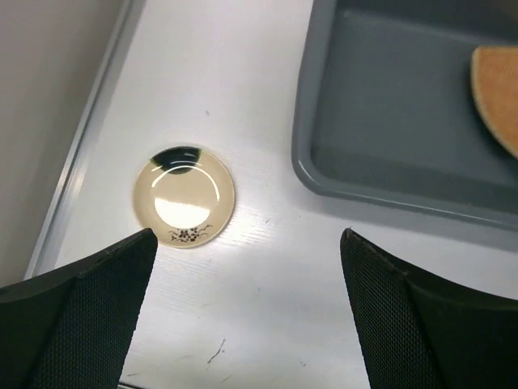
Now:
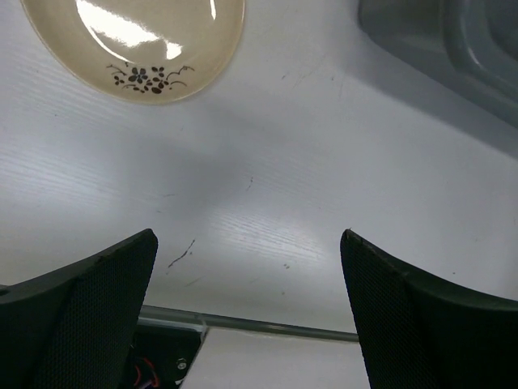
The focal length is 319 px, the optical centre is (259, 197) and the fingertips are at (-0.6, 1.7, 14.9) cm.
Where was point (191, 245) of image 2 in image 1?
[223, 344]
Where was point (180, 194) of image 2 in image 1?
[212, 303]
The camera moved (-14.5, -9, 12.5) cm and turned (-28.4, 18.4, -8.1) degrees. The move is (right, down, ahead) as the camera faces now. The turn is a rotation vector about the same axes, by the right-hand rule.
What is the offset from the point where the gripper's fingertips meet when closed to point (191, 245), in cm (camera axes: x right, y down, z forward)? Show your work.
Same point in image 1: (223, 344)
Lens distortion: small
Corrected for the turn = (223, 344) rotated by (28.4, -18.4, 8.1) degrees = (108, 167)
Shift in x = 108 - 191 = -83 px
Pixels from centre = 108 - 259 = -151 px
Depth = (focal length · move right - pixels from centre · move ahead) / shift = (319 · (-14.5) - (-151) · 12.5) / (-83) = (-4625.5 - (-1887.5)) / (-83) = -2738 / (-83) = 33.0 cm
Right of the camera = (x - centre x) · depth / focal length = (191 - 259) · 33.0 / 319 = -7.0 cm
Down from the camera = (y - centre y) · depth / focal length = (245 - 197) · 33.0 / 319 = 5.0 cm
From the fingertips = (right, down, depth) - fingertips = (-7.0, 5.0, 33.0) - (-0.6, 1.7, 14.9) = (-6.4, 3.3, 18.1) cm
Between the fingers? no
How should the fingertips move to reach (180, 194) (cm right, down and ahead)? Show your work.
Same point in image 1: (212, 303)
Lens distortion: small
Corrected for the turn = (212, 303) rotated by (28.4, -18.4, 8.1) degrees = (95, 126)
Shift in x = 95 - 180 = -85 px
Pixels from centre = 95 - 259 = -164 px
Depth = (focal length · move right - pixels from centre · move ahead) / shift = (319 · (-14.5) - (-164) · 12.5) / (-85) = (-4625.5 - (-2050)) / (-85) = -2575.5 / (-85) = 30.3 cm
Right of the camera = (x - centre x) · depth / focal length = (180 - 259) · 30.3 / 319 = -7.5 cm
Down from the camera = (y - centre y) · depth / focal length = (194 - 197) · 30.3 / 319 = -0.3 cm
From the fingertips = (right, down, depth) - fingertips = (-7.5, -0.3, 30.3) - (-0.6, 1.7, 14.9) = (-6.9, -2.0, 15.4) cm
Between the fingers? no
